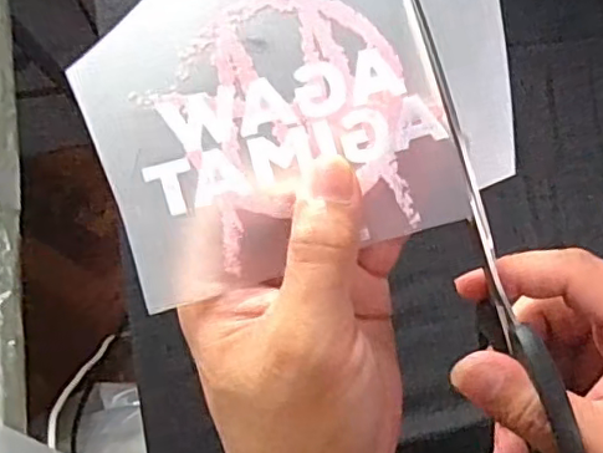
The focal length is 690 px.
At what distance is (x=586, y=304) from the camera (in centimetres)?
23.4

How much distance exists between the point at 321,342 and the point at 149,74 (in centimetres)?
10.1

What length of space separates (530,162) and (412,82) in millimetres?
286

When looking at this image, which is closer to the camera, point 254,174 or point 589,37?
point 254,174

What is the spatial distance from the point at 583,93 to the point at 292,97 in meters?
0.351

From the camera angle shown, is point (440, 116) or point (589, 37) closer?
point (440, 116)

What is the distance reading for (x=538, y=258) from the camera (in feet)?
0.805

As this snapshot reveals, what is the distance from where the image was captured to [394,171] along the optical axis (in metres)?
0.229

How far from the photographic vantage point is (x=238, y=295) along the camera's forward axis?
0.227m

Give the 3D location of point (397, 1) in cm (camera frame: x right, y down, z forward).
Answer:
(3.2, -7.4, 22.3)

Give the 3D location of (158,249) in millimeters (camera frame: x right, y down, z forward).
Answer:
(-45, 7, 229)

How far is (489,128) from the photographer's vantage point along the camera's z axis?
0.801 feet

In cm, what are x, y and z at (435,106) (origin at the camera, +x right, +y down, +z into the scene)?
(4.5, -4.0, 22.6)

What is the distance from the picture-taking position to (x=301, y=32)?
223mm

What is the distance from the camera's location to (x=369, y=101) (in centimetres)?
22.5

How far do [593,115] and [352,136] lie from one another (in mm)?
337

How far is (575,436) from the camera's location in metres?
0.216

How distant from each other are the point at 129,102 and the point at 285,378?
0.324 feet

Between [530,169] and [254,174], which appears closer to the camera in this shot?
[254,174]

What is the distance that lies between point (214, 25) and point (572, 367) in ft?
0.618

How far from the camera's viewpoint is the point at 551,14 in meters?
0.521
